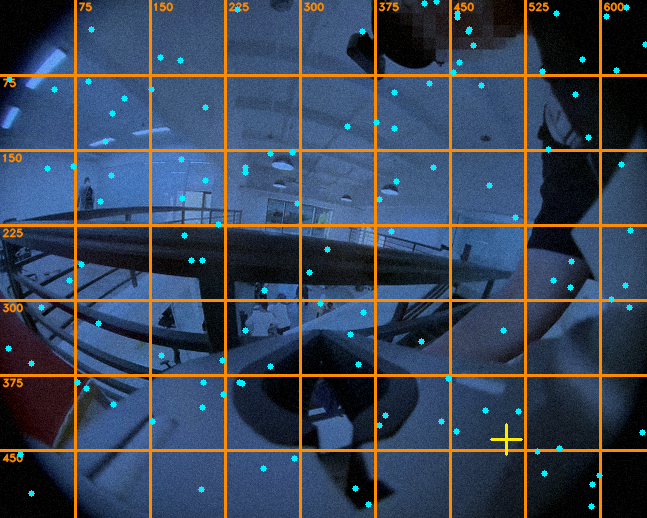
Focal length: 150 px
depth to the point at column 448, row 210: 3.5 m
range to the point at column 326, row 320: 2.1 m
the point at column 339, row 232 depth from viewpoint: 7.7 m
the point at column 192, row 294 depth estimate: 2.2 m
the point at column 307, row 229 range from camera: 7.3 m
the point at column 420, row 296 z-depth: 2.7 m
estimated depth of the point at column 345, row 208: 7.4 m
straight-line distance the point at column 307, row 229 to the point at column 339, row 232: 1.6 m
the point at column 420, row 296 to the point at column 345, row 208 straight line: 5.8 m
